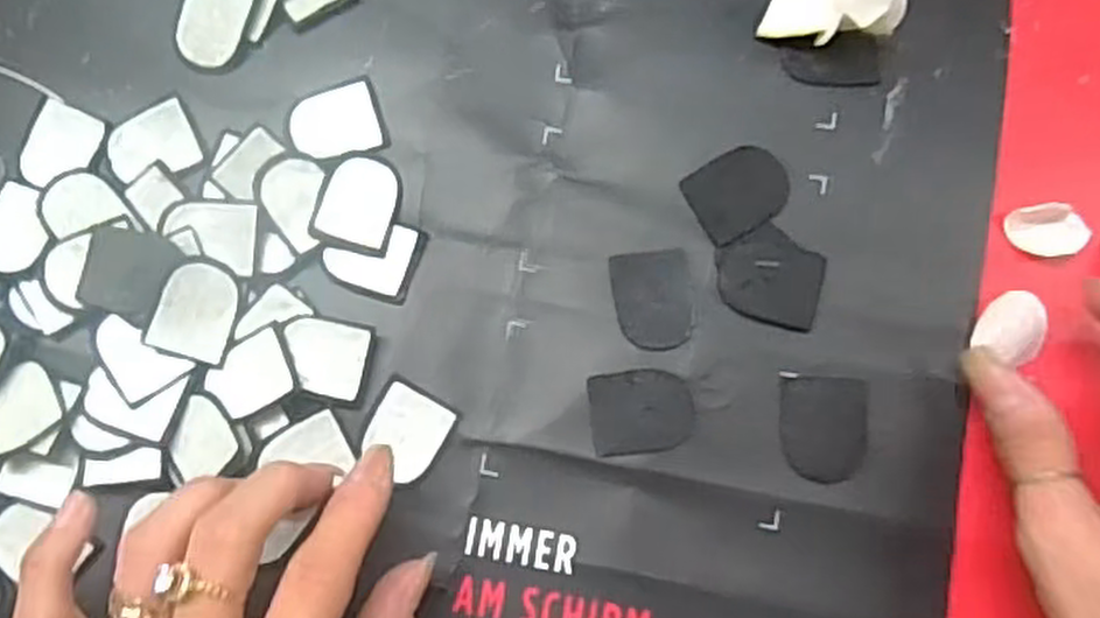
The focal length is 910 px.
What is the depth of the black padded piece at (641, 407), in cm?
30.4
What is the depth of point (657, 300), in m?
0.310
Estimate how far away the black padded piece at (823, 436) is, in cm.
30.4
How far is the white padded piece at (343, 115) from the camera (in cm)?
31.6
